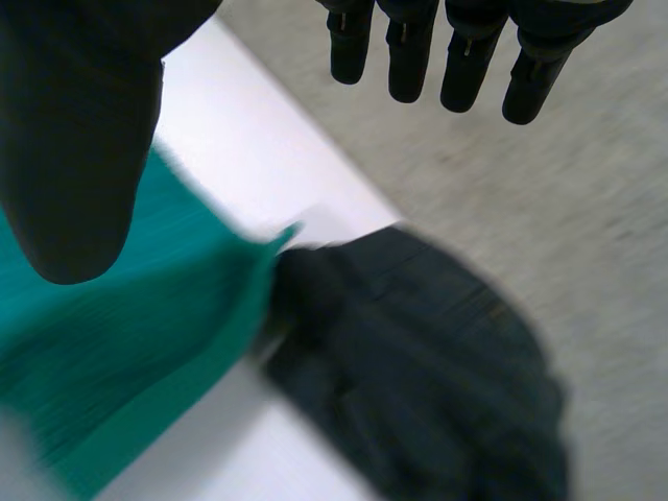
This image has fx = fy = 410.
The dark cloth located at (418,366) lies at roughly 23.8 centimetres from the camera.
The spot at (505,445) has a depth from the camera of 21.8 centimetres.
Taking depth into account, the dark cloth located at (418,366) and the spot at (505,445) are 6.0 centimetres apart.
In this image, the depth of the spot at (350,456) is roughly 23.2 centimetres.
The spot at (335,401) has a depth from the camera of 23.5 centimetres.
